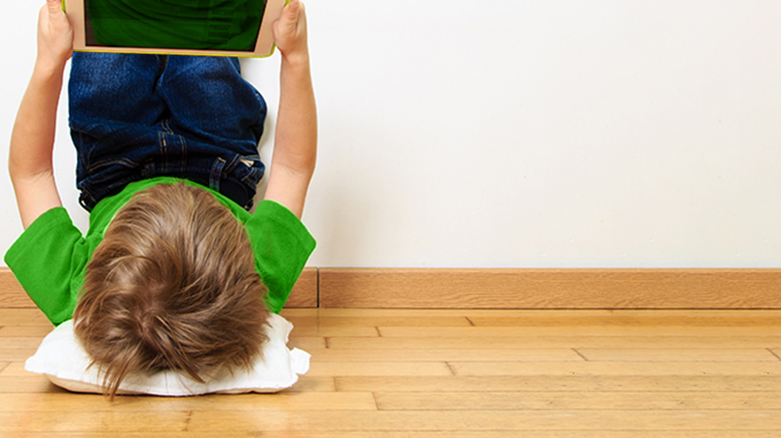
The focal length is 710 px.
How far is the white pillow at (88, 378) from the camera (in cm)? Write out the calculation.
Edges: (25, 363), (310, 354)
Actual size ≈ 29.1 cm
Apparent size = √((310 - 25)² + (363 - 354)²) = 285 px
Depth = focal length · actual size / apparent size = 710 · 29.1 / 285 = 72.5 cm
